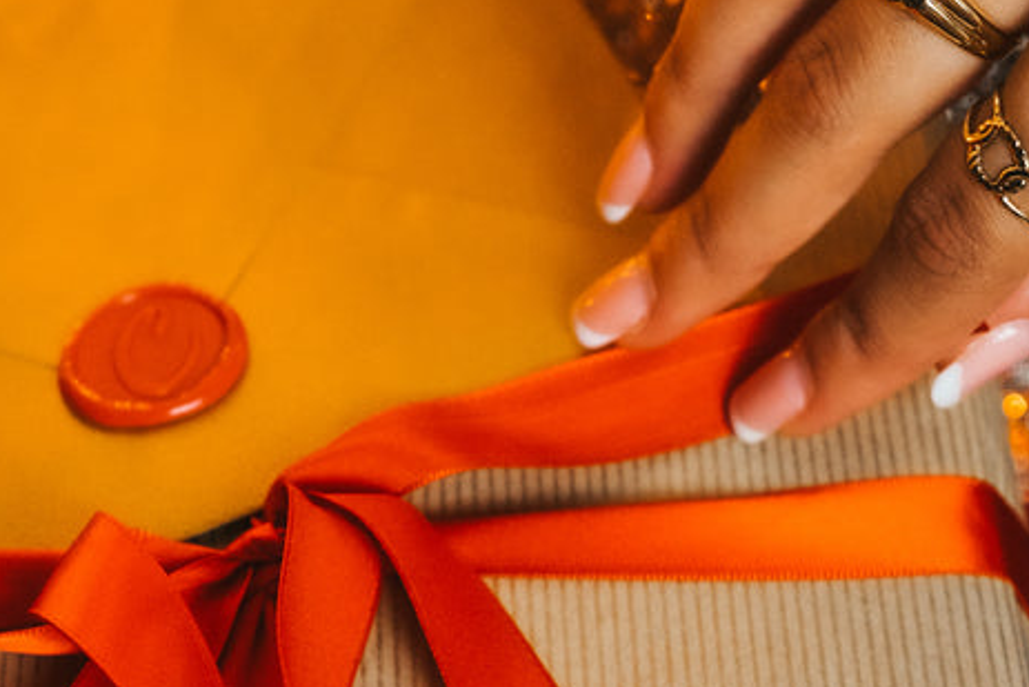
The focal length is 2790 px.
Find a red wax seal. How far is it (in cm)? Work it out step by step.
Pixel: (152, 359)
Edge pixels: (61, 385), (241, 330)
Size in pixels = √((241 − 61)² + (385 − 330)²) = 188 px
Real size ≈ 2.6 cm
Depth = focal length × real size / size in pixels = 2790 × 2.6 / 188 = 38.6 cm
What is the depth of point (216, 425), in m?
0.377
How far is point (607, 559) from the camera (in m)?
0.368
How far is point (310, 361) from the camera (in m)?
0.384
